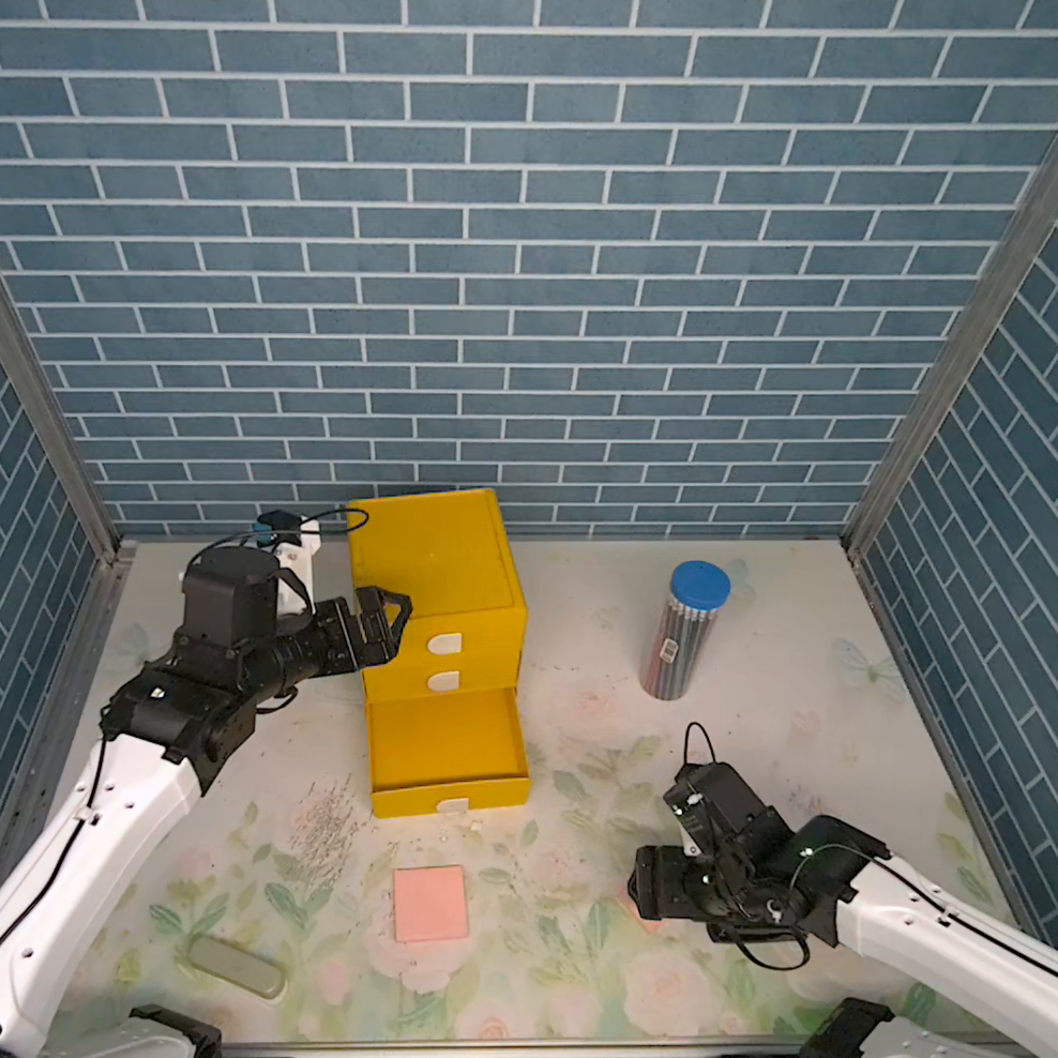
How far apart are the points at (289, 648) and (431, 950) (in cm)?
41.3
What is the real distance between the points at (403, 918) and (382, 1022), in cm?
10.2
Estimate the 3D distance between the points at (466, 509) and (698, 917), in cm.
51.3
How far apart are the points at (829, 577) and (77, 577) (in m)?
1.148
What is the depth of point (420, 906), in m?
0.868
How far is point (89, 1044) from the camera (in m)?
0.557
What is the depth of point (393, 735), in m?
0.994
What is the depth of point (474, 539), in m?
0.931
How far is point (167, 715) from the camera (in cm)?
52.4
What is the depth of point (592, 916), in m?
0.872
